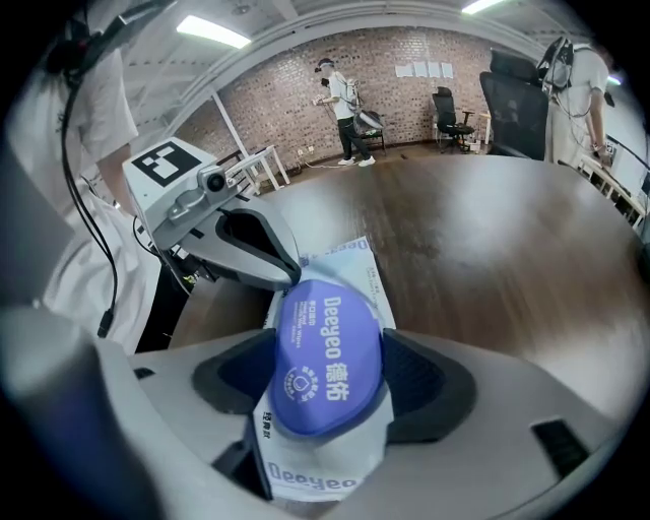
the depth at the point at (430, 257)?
14.4 centimetres or so.
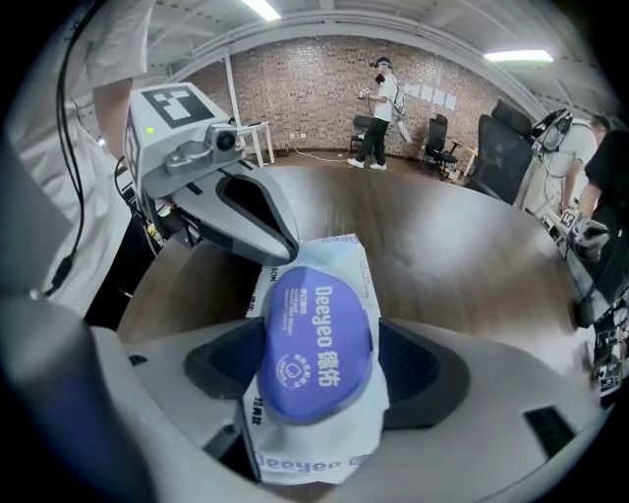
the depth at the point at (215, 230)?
9.0 centimetres or so.
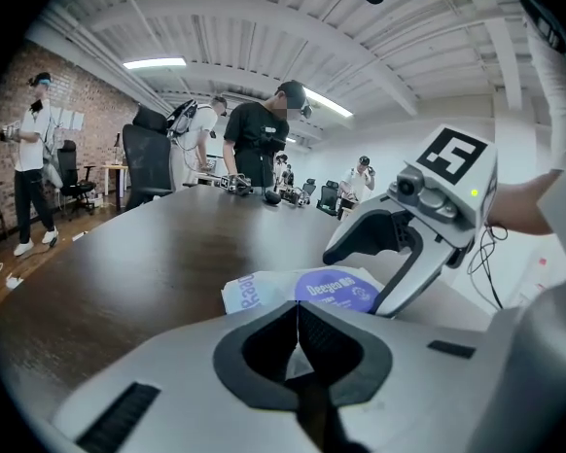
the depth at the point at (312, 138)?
484.5 centimetres or so.
